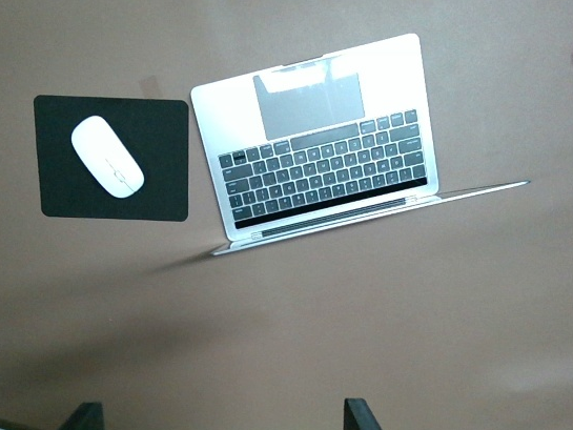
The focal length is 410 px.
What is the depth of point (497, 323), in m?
0.612
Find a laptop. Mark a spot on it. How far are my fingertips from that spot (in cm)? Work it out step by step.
Where the fingertips would meet: at (225, 409), depth: about 16.4 cm
Laptop: at (319, 143), depth: about 54.7 cm
Ahead = object depth - fingertip depth = 54.7 - 16.4 = 38.3 cm
Right of the fingertips: about 10.1 cm
Down from the fingertips: about -21.3 cm
Distance = sqrt(ahead^2 + right^2 + down^2) = sqrt(38.3^2 + 10.1^2 + (-21.3)^2) = 45.0 cm
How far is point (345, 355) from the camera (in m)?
0.622
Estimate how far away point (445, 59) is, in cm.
52.9
